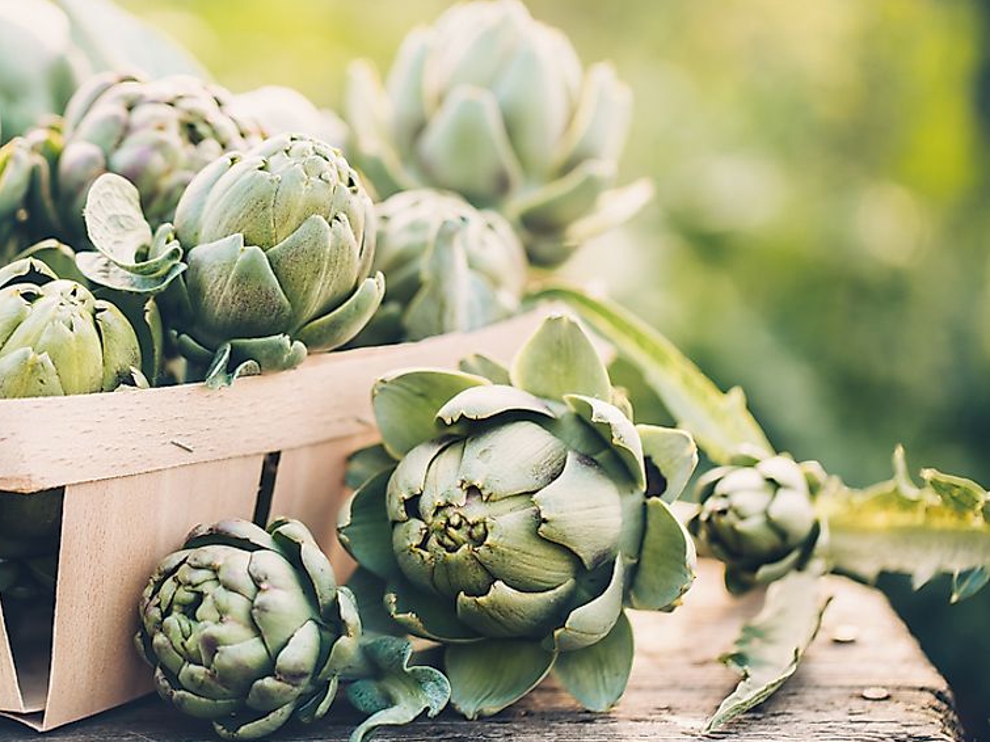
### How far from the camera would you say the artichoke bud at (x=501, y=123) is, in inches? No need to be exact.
Roughly 27 inches from the viewpoint.

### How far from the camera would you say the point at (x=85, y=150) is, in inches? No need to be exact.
Approximately 23 inches.

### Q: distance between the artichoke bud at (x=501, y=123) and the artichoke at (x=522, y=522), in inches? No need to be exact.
Close to 7 inches.

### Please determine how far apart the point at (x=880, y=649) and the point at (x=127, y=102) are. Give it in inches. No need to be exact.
Roughly 11 inches.

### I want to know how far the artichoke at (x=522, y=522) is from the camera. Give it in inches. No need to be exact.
The artichoke at (x=522, y=522) sits about 22 inches away.

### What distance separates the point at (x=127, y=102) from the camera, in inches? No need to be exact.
Its depth is about 24 inches.

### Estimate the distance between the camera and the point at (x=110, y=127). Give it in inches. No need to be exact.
Around 23 inches.

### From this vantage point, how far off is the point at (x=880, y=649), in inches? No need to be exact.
That's 25 inches.

